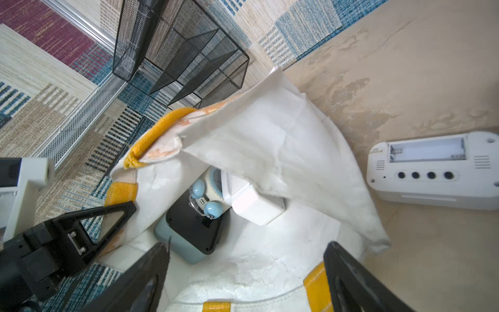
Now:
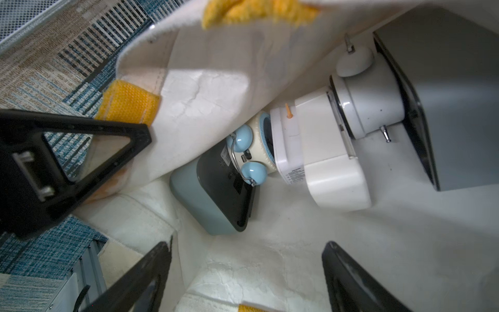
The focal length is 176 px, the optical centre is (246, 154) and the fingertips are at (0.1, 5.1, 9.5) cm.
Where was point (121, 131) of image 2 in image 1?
[118, 209]
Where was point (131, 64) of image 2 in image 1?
[118, 174]
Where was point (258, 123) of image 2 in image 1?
[208, 175]
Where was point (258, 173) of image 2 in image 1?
[214, 208]
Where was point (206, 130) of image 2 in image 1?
[166, 194]
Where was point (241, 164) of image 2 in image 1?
[202, 206]
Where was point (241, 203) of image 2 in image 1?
[212, 234]
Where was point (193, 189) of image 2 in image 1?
[167, 231]
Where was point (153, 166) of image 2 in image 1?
[140, 223]
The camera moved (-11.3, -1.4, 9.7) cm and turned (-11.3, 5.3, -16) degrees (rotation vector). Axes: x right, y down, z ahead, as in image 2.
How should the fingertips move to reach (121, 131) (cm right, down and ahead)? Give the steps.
Match in image 1: (118, 209)
Lens distortion: small
Without the rotation = (118, 209) rotated by (11.3, -5.3, 16) degrees = (88, 135)
Parallax in x = 88 − 121 = -33 px
Pixels from centre = 88 − 246 = -158 px
Depth = (focal length × move right − pixels from centre × move ahead) / parallax = (176 × (-11.3) − (-158) × 9.7) / (-33) = (-1988.8 − (-1532.6)) / (-33) = -456.2 / (-33) = 13.8 cm
Right of the camera ≈ -9.9 cm
Down from the camera ≈ -1.7 cm
Offset = (right, down, depth) − fingertips = (-9.9, -1.7, 13.8) − (0.1, 5.1, 9.5) = (-10.0, -6.8, 4.3) cm
Is that point where the fingertips would close? no
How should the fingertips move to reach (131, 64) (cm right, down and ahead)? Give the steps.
Match in image 1: (118, 174)
Lens distortion: small
Without the rotation = (118, 174) rotated by (11.3, -5.3, 16) degrees = (93, 98)
Parallax in x = 93 − 131 = -38 px
Pixels from centre = 93 − 246 = -153 px
Depth = (focal length × move right − pixels from centre × move ahead) / parallax = (176 × (-11.3) − (-153) × 9.7) / (-38) = (-1988.8 − (-1484.1)) / (-38) = -504.7 / (-38) = 13.3 cm
Right of the camera ≈ -8.7 cm
Down from the camera ≈ -6.4 cm
Offset = (right, down, depth) − fingertips = (-8.7, -6.4, 13.3) − (0.1, 5.1, 9.5) = (-8.8, -11.5, 3.8) cm
Is that point where the fingertips would close? no
